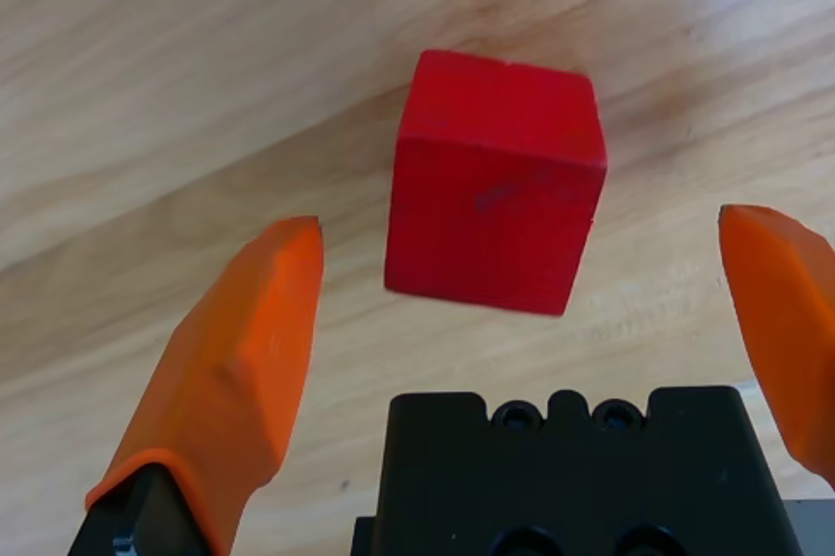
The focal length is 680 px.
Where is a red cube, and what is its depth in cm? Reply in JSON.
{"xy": [495, 180], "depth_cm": 12.7}
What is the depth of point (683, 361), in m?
0.210
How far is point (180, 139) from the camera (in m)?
0.173
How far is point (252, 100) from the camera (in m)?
0.165
